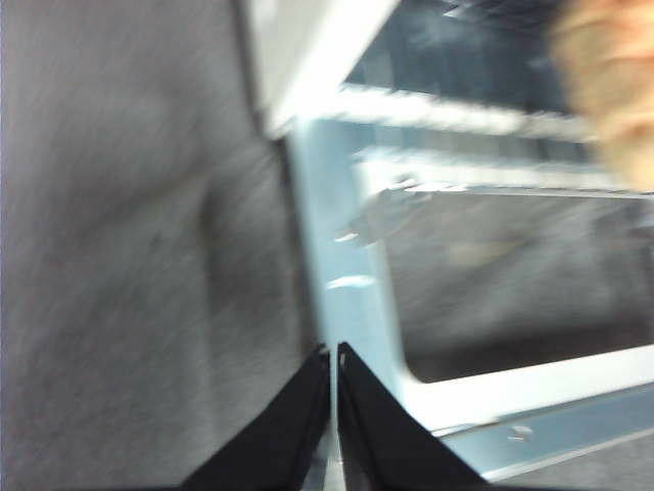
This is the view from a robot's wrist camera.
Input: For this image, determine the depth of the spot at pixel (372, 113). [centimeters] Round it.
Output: 24 cm.
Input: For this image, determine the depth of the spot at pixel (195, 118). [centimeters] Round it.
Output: 23 cm.
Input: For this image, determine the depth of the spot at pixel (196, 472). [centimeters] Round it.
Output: 7 cm.
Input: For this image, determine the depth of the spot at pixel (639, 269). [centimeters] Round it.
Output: 34 cm.
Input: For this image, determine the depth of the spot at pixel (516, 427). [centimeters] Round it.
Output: 20 cm.
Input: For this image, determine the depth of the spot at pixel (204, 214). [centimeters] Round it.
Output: 22 cm.
